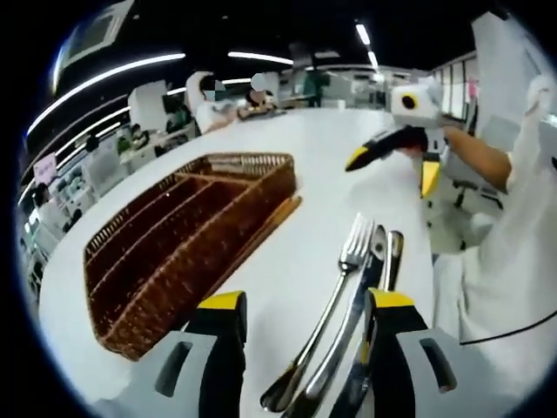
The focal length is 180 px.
Tell me the distance from the camera to the white table located at (322, 174). (in cm)
Approximately 33.7 cm.
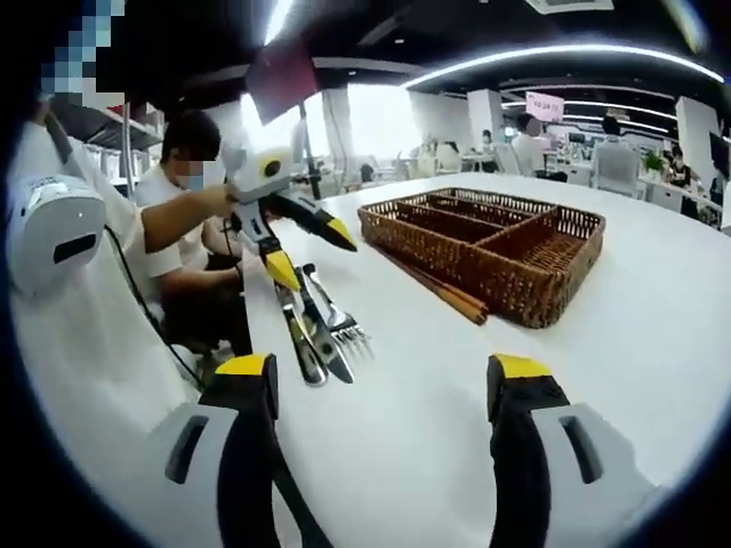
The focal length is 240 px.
Tell me the distance from the camera to the spot at pixel (320, 131). (in cm)
Approximately 352.6 cm.
